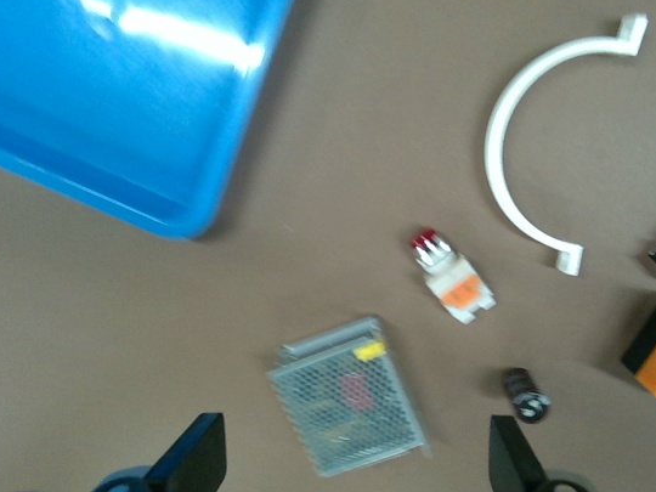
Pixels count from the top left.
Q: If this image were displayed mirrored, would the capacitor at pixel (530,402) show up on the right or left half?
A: left
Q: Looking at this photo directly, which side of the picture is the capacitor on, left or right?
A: right
